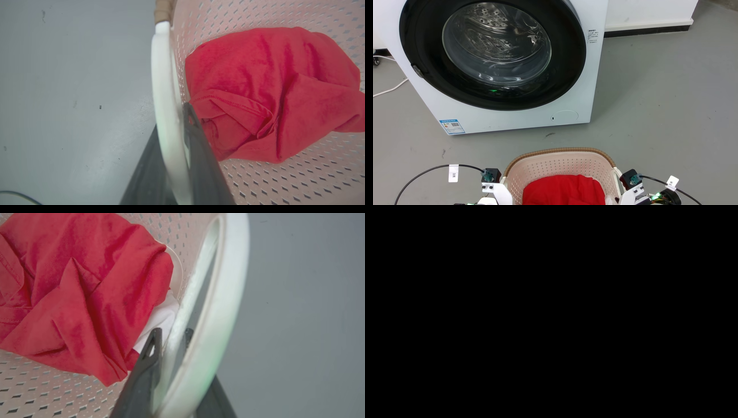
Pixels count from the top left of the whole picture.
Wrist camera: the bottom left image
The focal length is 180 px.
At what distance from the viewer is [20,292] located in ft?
0.657

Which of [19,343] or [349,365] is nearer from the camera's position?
[19,343]

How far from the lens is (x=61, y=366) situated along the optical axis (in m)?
0.184

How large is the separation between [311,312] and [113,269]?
0.458 m

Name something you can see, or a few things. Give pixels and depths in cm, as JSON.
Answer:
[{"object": "red cloth", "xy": [73, 283], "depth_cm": 18.6}]

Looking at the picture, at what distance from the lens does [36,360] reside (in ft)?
0.593

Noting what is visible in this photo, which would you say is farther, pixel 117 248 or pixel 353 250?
pixel 353 250

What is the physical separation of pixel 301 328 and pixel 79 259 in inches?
18.52

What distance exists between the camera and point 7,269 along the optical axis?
205mm

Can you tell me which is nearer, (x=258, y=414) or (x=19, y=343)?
(x=19, y=343)

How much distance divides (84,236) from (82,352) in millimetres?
136

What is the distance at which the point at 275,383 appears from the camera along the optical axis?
41.8 centimetres

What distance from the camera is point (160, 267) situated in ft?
0.692

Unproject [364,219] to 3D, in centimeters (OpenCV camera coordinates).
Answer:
(48.1, -25.4, 50.3)

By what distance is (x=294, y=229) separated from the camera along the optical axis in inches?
18.99

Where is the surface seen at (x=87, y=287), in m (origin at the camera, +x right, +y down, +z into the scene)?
(-0.107, -0.033, 0.203)

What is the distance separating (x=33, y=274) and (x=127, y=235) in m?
0.124

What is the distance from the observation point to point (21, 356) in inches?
7.18
